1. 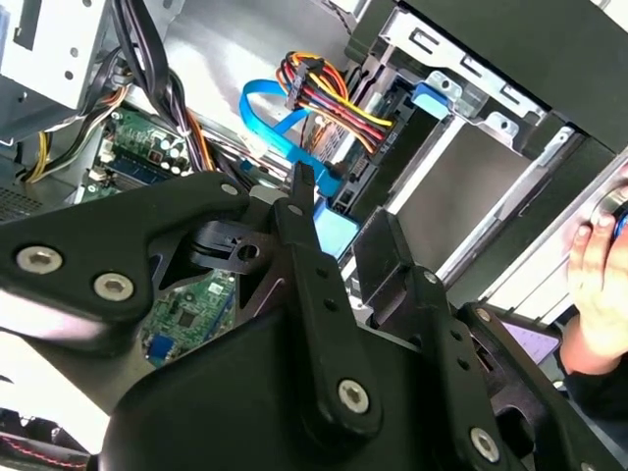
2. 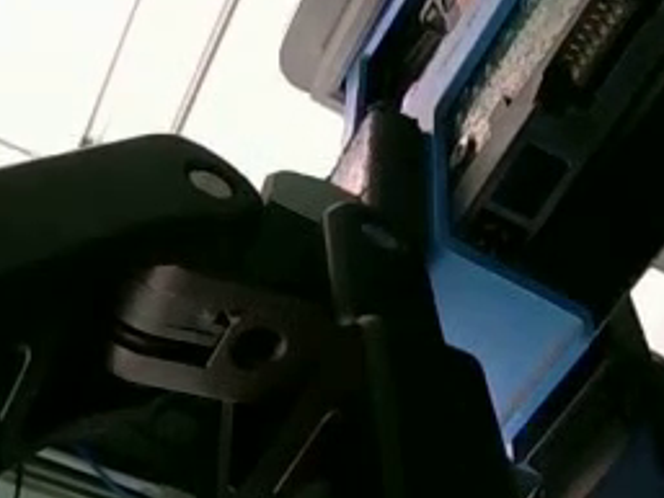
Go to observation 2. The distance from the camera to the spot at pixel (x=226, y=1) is 28.2 cm.
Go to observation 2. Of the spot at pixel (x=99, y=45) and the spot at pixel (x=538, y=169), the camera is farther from the spot at pixel (x=99, y=45).
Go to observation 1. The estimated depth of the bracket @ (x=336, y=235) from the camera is 20.8 cm.
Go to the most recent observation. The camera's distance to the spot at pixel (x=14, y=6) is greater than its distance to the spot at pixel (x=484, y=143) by 14.9 cm.
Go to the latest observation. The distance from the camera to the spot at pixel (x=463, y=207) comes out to 13.4 cm.
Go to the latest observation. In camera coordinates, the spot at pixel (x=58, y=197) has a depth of 10.2 cm.
